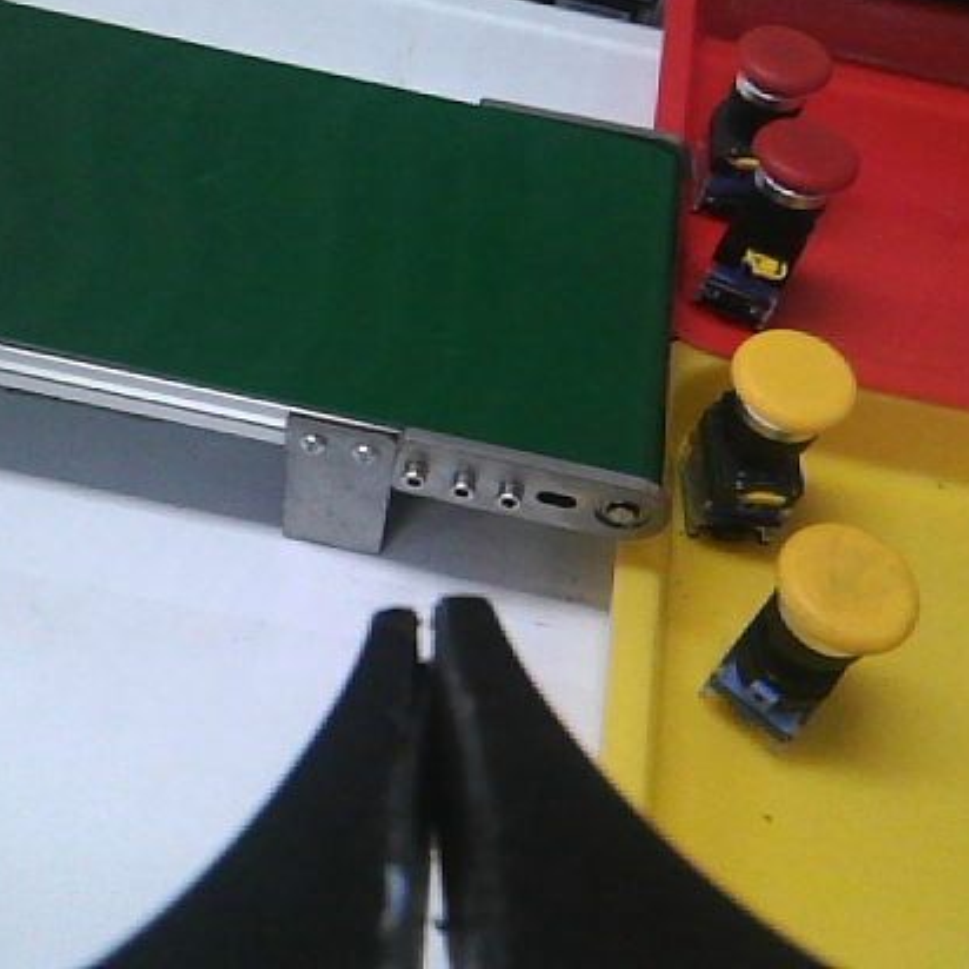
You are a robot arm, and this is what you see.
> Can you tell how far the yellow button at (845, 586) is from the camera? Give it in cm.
That's 30.5 centimeters.
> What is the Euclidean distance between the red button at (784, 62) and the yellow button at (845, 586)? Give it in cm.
Best guess: 22.3 centimeters.
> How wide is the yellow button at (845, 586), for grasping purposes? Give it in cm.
My estimate is 3.6 centimeters.
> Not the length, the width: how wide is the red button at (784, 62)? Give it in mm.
Maybe 35 millimeters.
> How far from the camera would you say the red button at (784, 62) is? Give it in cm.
It's roughly 44.2 centimeters from the lens.
